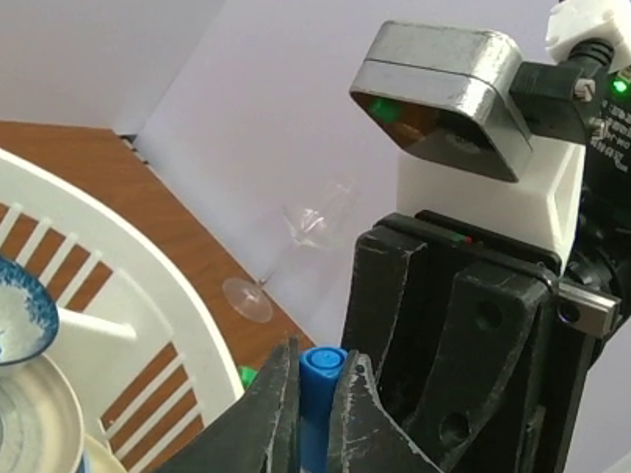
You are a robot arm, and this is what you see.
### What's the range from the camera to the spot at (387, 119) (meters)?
0.169 meters

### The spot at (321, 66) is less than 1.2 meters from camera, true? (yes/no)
yes

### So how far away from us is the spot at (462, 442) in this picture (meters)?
0.160 meters

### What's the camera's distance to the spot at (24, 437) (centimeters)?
39.9 centimeters

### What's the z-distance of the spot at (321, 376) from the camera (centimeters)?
13.5 centimeters

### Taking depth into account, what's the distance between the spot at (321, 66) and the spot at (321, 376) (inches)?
31.8 inches

